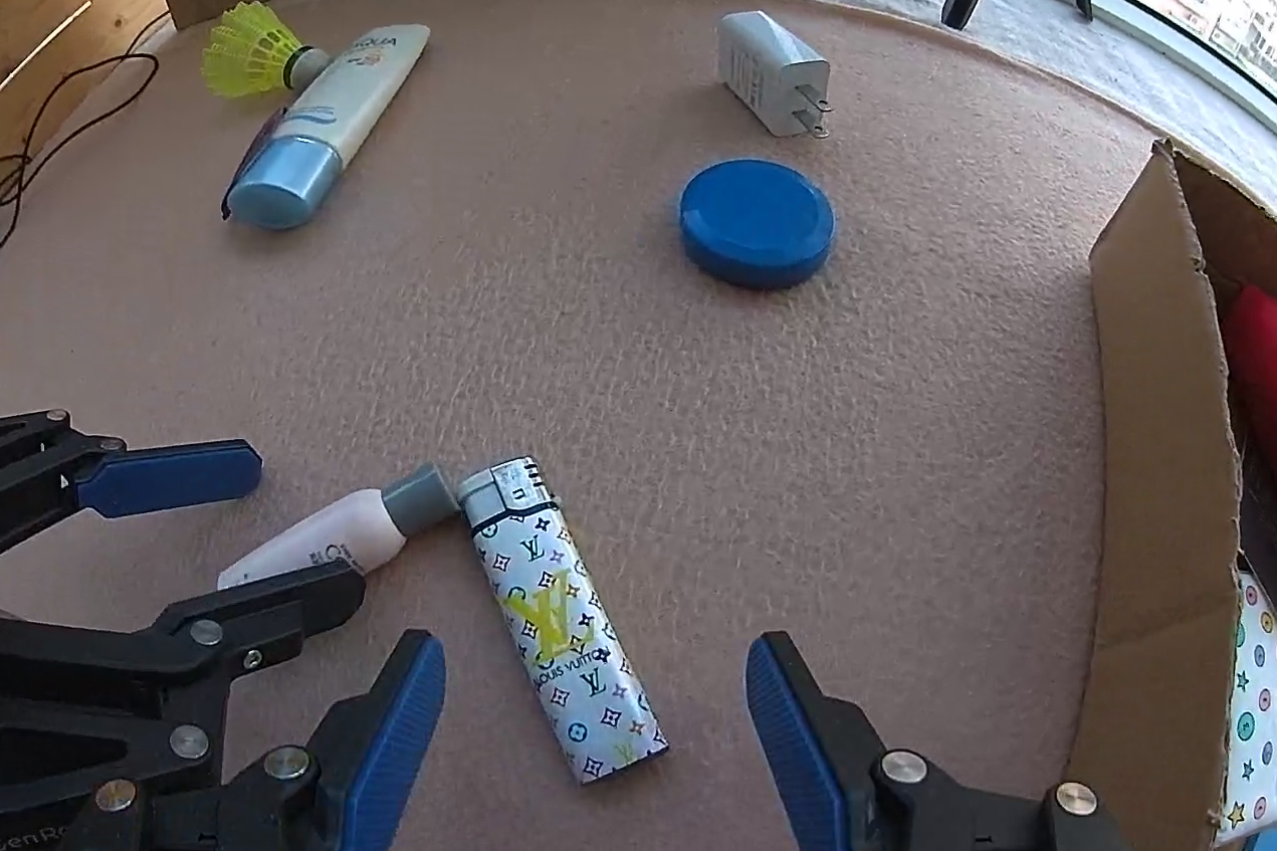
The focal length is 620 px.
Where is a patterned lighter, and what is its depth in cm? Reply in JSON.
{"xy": [561, 621], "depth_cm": 14.0}
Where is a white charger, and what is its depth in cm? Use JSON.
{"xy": [767, 58], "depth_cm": 17.8}
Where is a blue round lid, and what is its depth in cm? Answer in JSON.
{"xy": [757, 224], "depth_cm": 17.3}
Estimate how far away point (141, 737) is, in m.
0.076
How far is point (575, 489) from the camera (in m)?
0.163
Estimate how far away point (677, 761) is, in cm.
13.6
